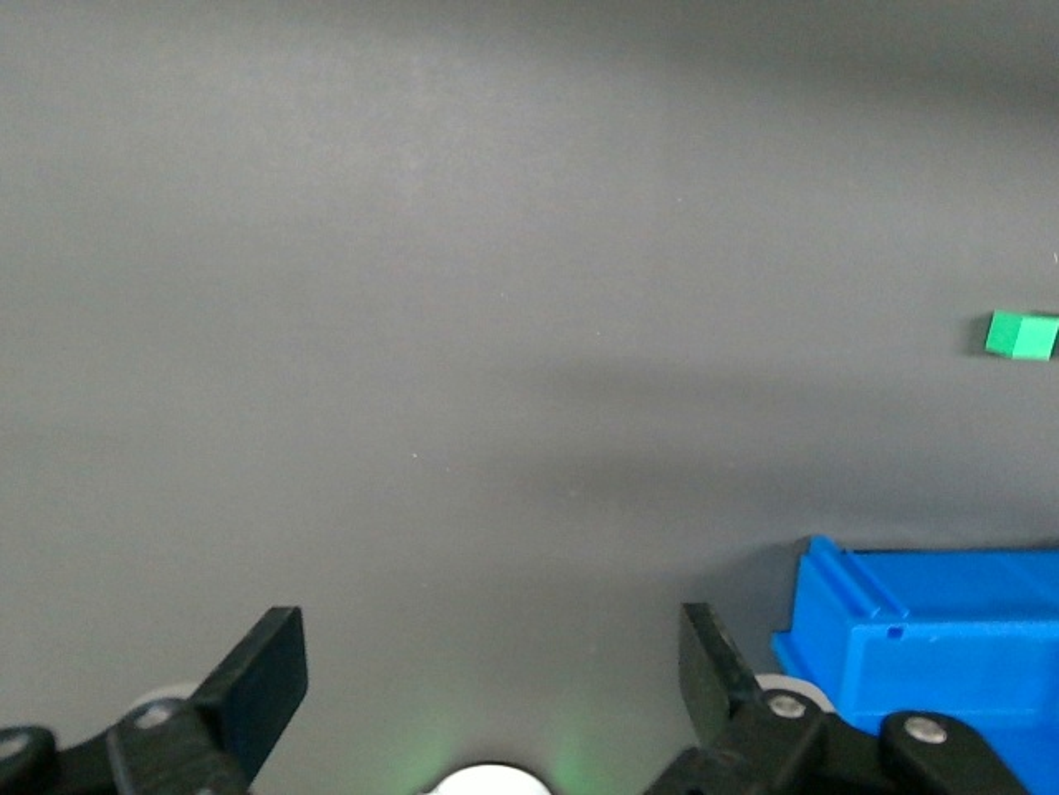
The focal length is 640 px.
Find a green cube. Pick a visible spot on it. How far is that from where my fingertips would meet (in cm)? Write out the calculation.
Where the fingertips would meet: pixel (494, 647), depth ≈ 16.4 cm
Green cube: pixel (1016, 335), depth ≈ 57.1 cm
Forward = object depth - fingertip depth = 57.1 - 16.4 = 40.7 cm
Right of the fingertips ≈ 44.3 cm
Down from the fingertips ≈ -12.4 cm
Total distance = √(forward² + right² + down²) = √(40.7² + 44.3² + (-12.4)²) = 61.4 cm
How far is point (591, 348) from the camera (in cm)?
59.8
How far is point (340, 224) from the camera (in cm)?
56.7
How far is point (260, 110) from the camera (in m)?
0.541
